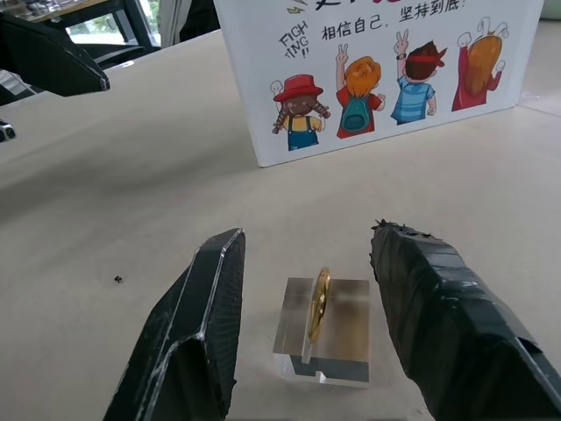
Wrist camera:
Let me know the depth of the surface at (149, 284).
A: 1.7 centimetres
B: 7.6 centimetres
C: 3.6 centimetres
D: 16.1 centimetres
D
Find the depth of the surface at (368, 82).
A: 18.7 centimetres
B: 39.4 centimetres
A
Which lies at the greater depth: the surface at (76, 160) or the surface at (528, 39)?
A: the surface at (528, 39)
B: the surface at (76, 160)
B
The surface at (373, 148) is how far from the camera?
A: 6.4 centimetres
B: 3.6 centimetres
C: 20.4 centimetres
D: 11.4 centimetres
C
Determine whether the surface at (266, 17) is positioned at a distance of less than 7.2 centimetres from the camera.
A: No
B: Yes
A
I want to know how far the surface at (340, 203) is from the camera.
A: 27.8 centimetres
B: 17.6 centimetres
B
